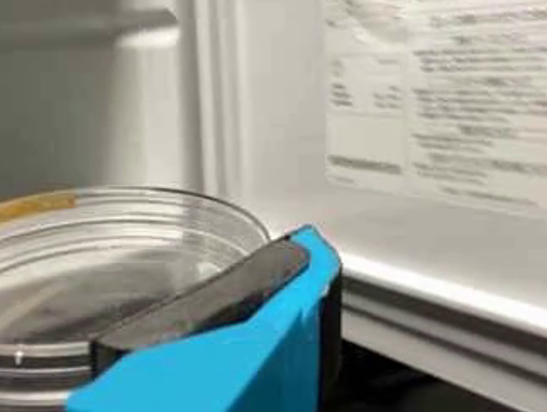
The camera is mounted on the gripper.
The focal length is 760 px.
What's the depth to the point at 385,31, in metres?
Approximately 0.350 metres.

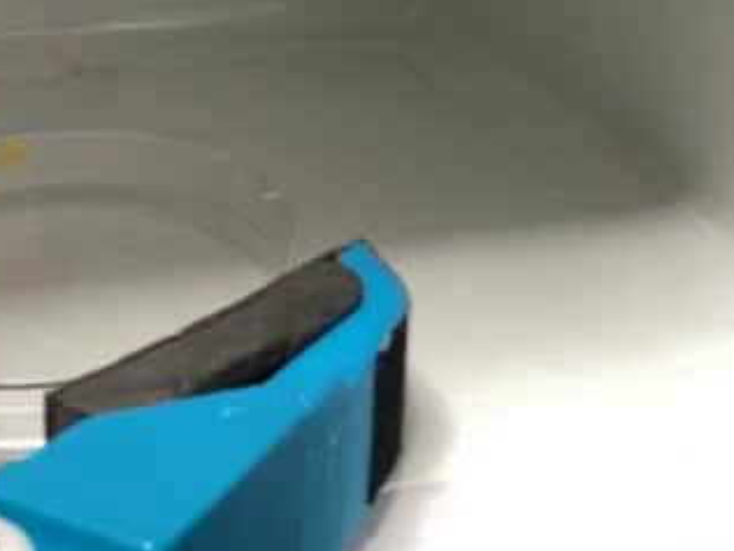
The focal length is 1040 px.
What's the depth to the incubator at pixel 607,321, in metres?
Approximately 0.238 metres.

